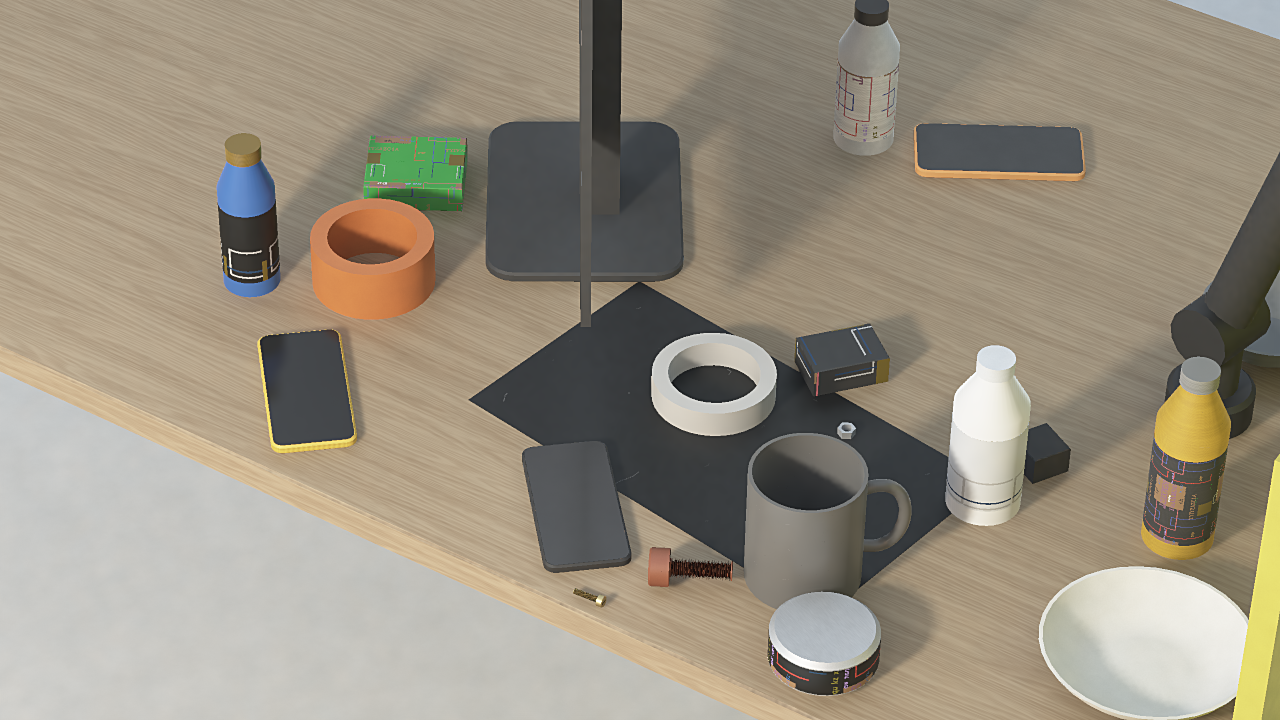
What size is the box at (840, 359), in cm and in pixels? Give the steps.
Real span ≈ 7.3 cm
Edges: (798, 368), (885, 351)
Span in the image = √((885 - 798)² + (368 - 351)²) = 89 px
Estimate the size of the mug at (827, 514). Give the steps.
Real span ≈ 11.9 cm
Edges: (825, 591), (831, 437)
Span in the image = √((831 - 825)² + (591 - 437)²) = 154 px
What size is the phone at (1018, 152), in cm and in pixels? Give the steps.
Real span ≈ 15.0 cm
Edges: (914, 149), (1083, 154)
Span in the image = √((1083 - 914)² + (154 - 149)²) = 169 px
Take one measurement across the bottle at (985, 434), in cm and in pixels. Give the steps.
Real span ≈ 5.8 cm
Edges: (951, 431), (1026, 439)
Span in the image = √((1026 - 951)² + (439 - 431)²) = 75 px
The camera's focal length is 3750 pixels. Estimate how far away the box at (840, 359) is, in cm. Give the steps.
Distance from the camera = focal length · real span / span in the image = 3750 · 7.3 / 89 = 307.6 cm
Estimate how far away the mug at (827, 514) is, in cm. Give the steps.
Distance from the camera = focal length · real span / span in the image = 3750 · 11.9 / 154 = 289.8 cm
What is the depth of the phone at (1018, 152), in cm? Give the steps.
Distance from the camera = focal length · real span / span in the image = 3750 · 15.0 / 169 = 332.8 cm
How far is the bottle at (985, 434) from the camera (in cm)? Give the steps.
Distance from the camera = focal length · real span / span in the image = 3750 · 5.8 / 75 = 290.0 cm
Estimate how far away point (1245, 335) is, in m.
2.994
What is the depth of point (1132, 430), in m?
3.061
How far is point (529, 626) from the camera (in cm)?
392.0
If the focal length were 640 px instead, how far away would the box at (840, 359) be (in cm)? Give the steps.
Distance from the camera = focal length · real span / span in the image = 640 · 7.3 / 89 = 52.5 cm
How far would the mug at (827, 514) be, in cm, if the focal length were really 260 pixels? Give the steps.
Distance from the camera = focal length · real span / span in the image = 260 · 11.9 / 154 = 20.1 cm
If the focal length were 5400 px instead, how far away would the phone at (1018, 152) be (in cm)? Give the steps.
Distance from the camera = focal length · real span / span in the image = 5400 · 15.0 / 169 = 479.3 cm
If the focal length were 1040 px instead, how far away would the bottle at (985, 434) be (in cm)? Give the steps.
Distance from the camera = focal length · real span / span in the image = 1040 · 5.8 / 75 = 80.4 cm
